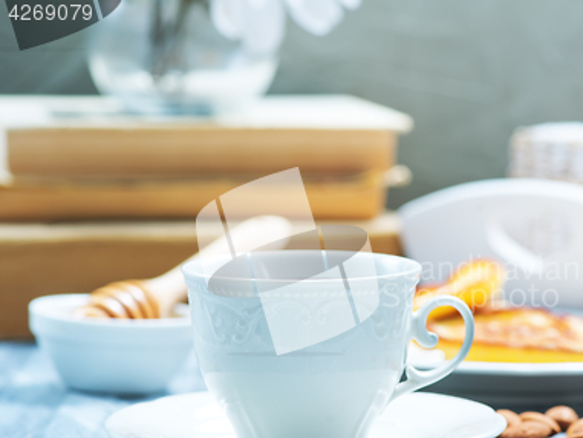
Could you figure out which of the white ceramic bowl and the white teacup is farther away?
The white ceramic bowl
Could you estimate how far the pancake at (527, 337) is from the camera? No need to be exact.
60cm
Need depth of the wooden honey dipper from the camera. No need to be exact.
62cm
What's the camera's distance to the spot at (214, 20)? No need to be exact.
73cm
Need depth of the spot at (202, 424) from the camera. No need to be exact.
49cm
The spot at (141, 8) farther than the spot at (341, 264) by? No need to be exact.
23cm
